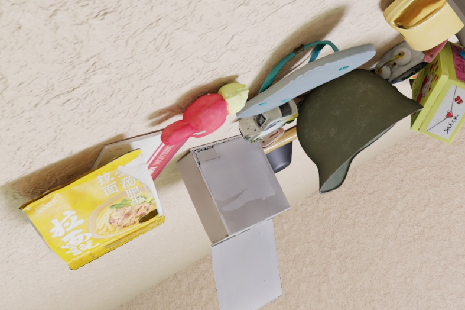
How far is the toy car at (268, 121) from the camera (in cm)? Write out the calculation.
Edge pixels: (240, 133), (297, 111)
Actual size parallel to the image plane ≈ 10.1 cm
Size in pixels = √((297 - 240)² + (133 - 111)²) = 61 px
Focal length ≈ 540 px
Depth = focal length · actual size / size in pixels = 540 · 10.1 / 61 = 89.4 cm
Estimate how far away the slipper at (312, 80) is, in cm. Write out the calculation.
Edge pixels: (236, 114), (374, 47)
Actual size parallel to the image plane ≈ 21.9 cm
Size in pixels = √((374 - 236)² + (114 - 47)²) = 153 px
Depth = focal length · actual size / size in pixels = 540 · 21.9 / 153 = 77.3 cm
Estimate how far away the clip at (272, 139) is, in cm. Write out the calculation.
Edge pixels: (261, 145), (283, 129)
Actual size parallel to the image plane ≈ 5.6 cm
Size in pixels = √((283 - 261)² + (145 - 129)²) = 27 px
Depth = focal length · actual size / size in pixels = 540 · 5.6 / 27 = 112.0 cm
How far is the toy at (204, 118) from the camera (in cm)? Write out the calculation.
Edge pixels: (165, 144), (245, 85)
Actual size parallel to the image plane ≈ 13.3 cm
Size in pixels = √((245 - 165)² + (144 - 85)²) = 99 px
Depth = focal length · actual size / size in pixels = 540 · 13.3 / 99 = 72.5 cm
